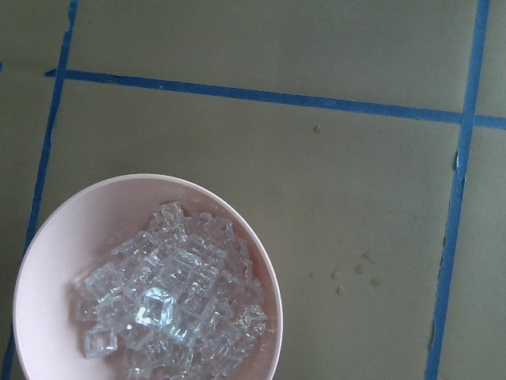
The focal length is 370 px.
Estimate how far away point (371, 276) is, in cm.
33.0
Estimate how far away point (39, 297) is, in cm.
29.1
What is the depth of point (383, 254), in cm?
33.0
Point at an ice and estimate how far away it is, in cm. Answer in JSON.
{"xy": [100, 342], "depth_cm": 31.7}
